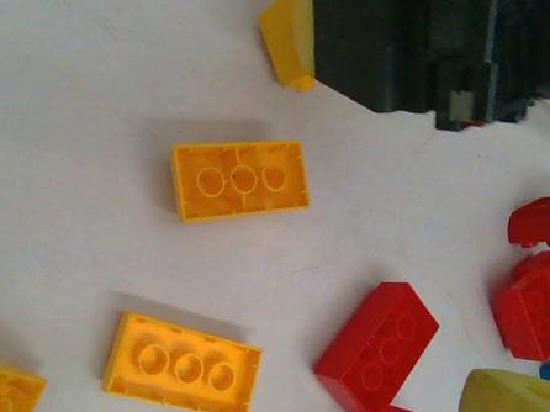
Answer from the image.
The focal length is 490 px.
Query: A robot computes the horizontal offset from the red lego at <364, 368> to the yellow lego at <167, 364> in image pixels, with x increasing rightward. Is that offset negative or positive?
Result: negative
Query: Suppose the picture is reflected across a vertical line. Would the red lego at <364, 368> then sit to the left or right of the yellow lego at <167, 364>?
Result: left
